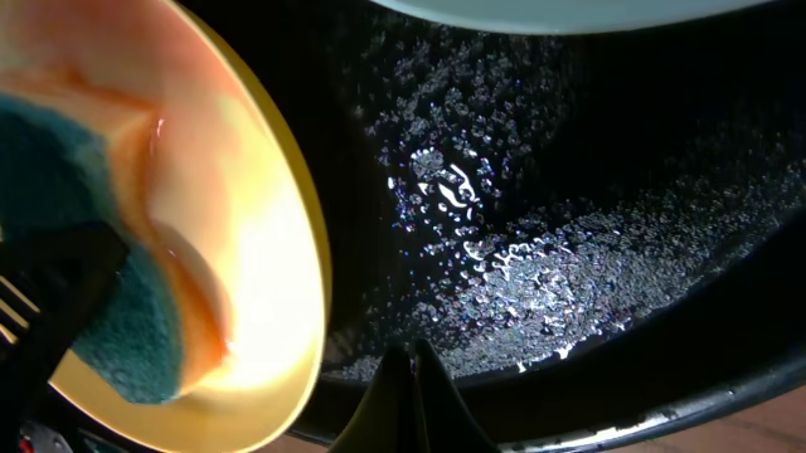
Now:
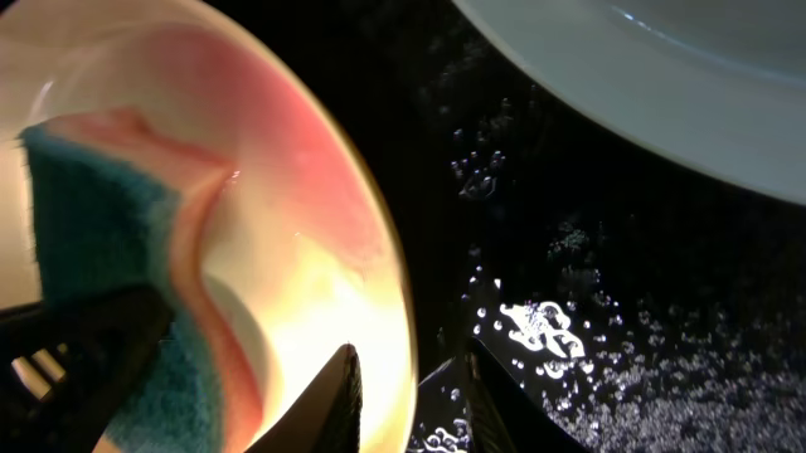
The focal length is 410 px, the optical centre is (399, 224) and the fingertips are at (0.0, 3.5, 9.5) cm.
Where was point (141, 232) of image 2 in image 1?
[79, 173]
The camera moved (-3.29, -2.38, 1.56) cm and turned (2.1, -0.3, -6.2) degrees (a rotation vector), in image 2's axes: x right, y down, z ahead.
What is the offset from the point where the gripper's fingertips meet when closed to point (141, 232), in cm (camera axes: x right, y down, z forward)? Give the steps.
In image 1: (79, 173)
Lens distortion: small
Without the rotation = (79, 173) rotated by (-2.1, 0.3, 6.2) degrees = (91, 155)
Disparity in y = 155 - 232 = -77 px
Pixels from centre = 155 - 224 = -69 px
Depth = (focal length * move down - pixels from centre * move ahead) / disparity = (410 * (-2.38) - (-69) * 1.56) / (-77) = (-975.8 - (-107.64)) / (-77) = -868.16 / (-77) = 11.3 cm
Right of the camera = (x - centre x) * depth / focal length = (141 - 399) * 11.3 / 410 = -7.1 cm
Down from the camera = (y - centre y) * depth / focal length = (232 - 224) * 11.3 / 410 = 0.2 cm
From the fingertips = (right, down, depth) - fingertips = (-7.1, 0.2, 11.3) - (0.0, 3.5, 9.5) = (-7.1, -3.3, 1.8) cm
Would closing now pinch that exact spot? no
